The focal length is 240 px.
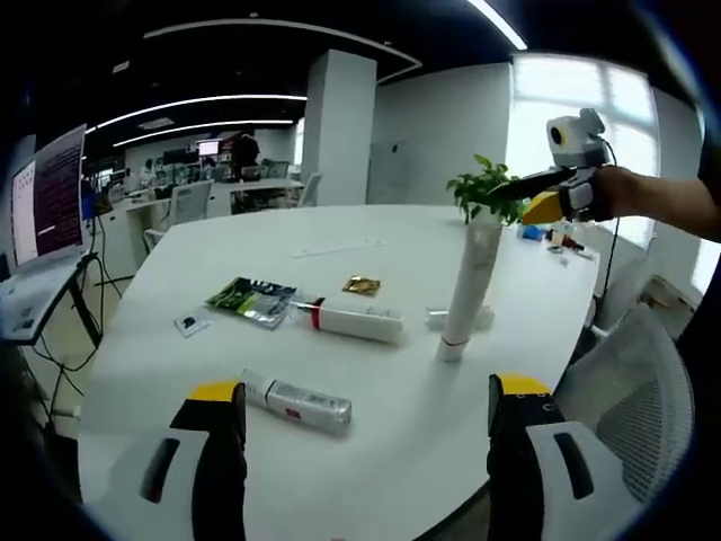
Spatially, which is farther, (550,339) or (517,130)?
(517,130)

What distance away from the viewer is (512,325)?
0.378 metres

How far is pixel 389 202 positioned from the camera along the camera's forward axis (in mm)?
3782

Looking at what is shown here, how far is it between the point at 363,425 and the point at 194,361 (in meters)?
0.235

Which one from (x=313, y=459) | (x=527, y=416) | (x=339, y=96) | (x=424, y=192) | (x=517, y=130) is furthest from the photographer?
(x=424, y=192)

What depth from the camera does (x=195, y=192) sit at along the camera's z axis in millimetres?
1376

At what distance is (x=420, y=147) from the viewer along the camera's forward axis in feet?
9.913

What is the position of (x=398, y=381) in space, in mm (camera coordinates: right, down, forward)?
(40, 135, 267)

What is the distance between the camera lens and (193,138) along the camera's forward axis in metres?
4.277

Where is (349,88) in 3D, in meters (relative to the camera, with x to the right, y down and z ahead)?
(-0.206, -2.377, 2.467)

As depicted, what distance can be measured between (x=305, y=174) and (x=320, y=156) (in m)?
0.452

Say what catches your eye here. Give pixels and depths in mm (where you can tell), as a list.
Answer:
- red band (317, 313)
- table (372, 451): 180 mm

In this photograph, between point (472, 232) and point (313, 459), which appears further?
point (472, 232)

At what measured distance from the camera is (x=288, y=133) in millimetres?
5465

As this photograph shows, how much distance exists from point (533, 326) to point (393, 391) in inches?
12.61

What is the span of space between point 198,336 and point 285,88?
18.634ft

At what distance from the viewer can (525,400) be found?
0.072m

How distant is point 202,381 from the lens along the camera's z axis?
0.720 feet
